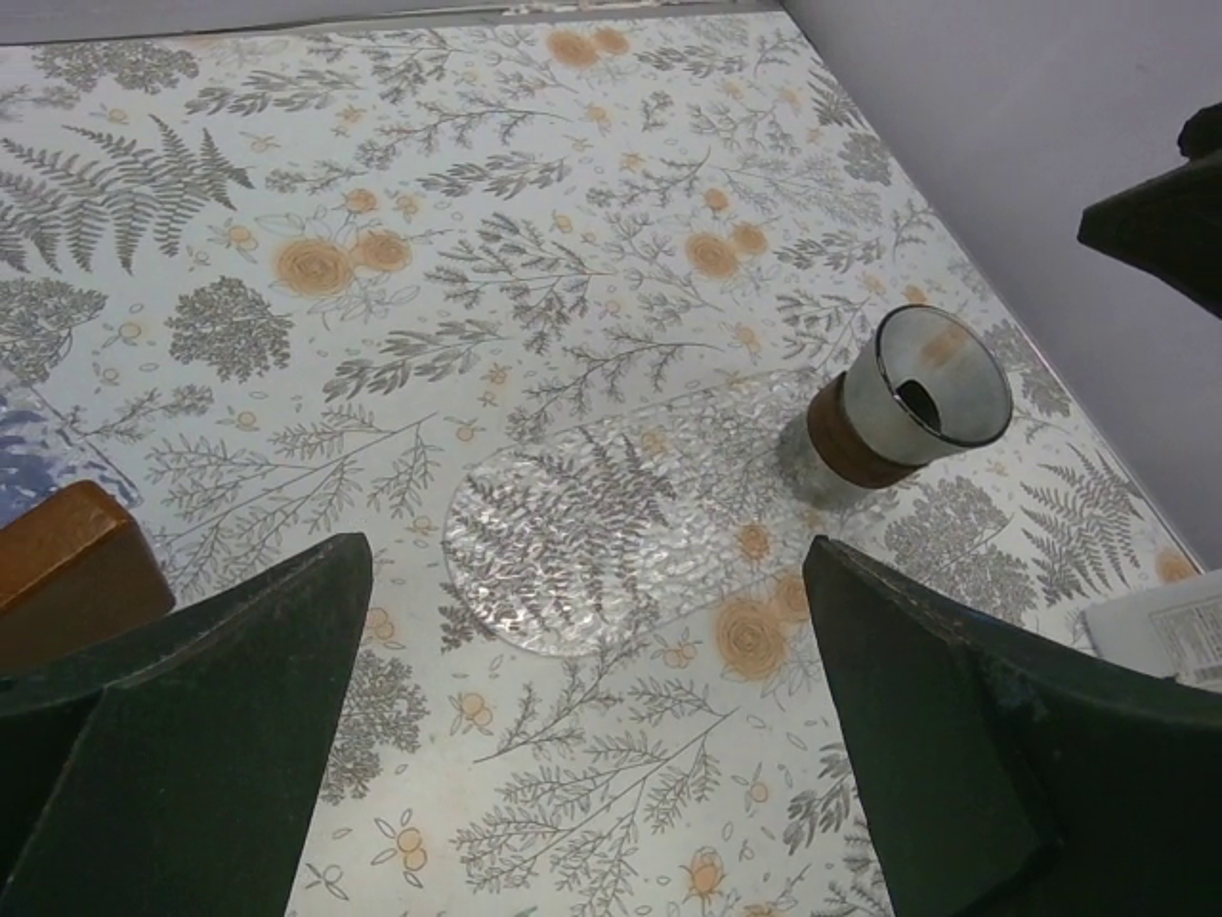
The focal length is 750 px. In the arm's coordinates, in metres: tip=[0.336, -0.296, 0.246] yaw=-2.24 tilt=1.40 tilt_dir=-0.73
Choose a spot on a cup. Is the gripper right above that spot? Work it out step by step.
Cup: at (860, 434)
Spot straight below the gripper: (420, 737)
Gap right in the picture ≈ 0.195 m
Gap up in the picture ≈ 0.148 m
Picture right, in the arm's axes = (cos(yaw), sin(yaw)) = (cos(-2.24), sin(-2.24)) = (-0.620, -0.784)
Picture up, in the arm's axes = (-sin(yaw), cos(yaw)) = (0.784, -0.620)
Move = gap right × picture right + gap up × picture up = 0.195 × (-0.620, -0.784) + 0.148 × (0.784, -0.620) = (-0.005, -0.245) m
Goal = tip + move = (0.336, -0.296) + (-0.005, -0.245) = (0.331, -0.541) m
Distance to move = √((-0.005)² + (-0.245)²) = 0.245 m
Lined up (within 0.02 m)? 0.245 ≥ 0.02, so no
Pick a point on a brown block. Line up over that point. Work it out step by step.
Brown block: at (83, 581)
Spot straight below the gripper: (420, 737)
Gap right in the picture ≈ -0.110 m
Gap up in the picture ≈ 0.011 m
Picture right, in the arm's axes = (cos(yaw), sin(yaw)) = (cos(-2.24), sin(-2.24)) = (-0.620, -0.784)
Picture up, in the arm's axes = (-sin(yaw), cos(yaw)) = (0.784, -0.620)
Move = gap right × picture right + gap up × picture up = -0.110 × (-0.620, -0.784) + 0.011 × (0.784, -0.620) = (0.077, 0.079) m
Goal = tip + move = (0.336, -0.296) + (0.077, 0.079) = (0.413, -0.217) m
Distance to move = √(0.077² + 0.079²) = 0.110 m
Lined up before the move (within 0.02 m)? 0.110 ≥ 0.02, so no
